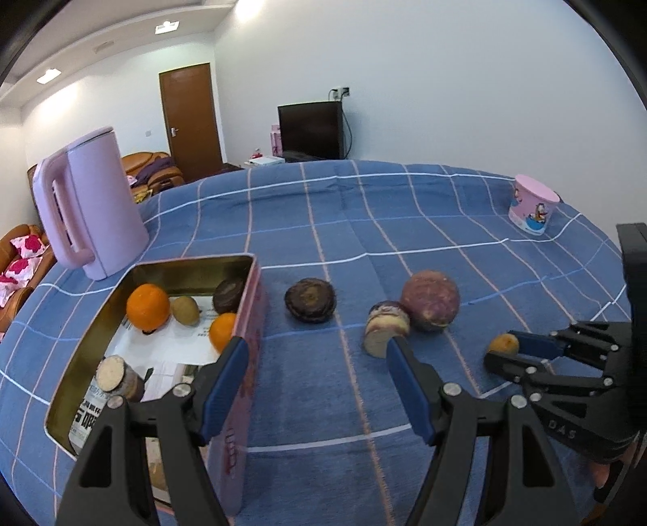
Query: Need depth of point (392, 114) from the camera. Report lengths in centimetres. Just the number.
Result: 117.2
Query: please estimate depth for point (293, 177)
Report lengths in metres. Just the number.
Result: 0.374
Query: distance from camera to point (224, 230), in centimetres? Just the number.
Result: 34.2
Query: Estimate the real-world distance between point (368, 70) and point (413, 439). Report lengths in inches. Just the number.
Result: 67.6
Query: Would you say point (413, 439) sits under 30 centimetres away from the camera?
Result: Yes.
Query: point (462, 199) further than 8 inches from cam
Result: Yes.
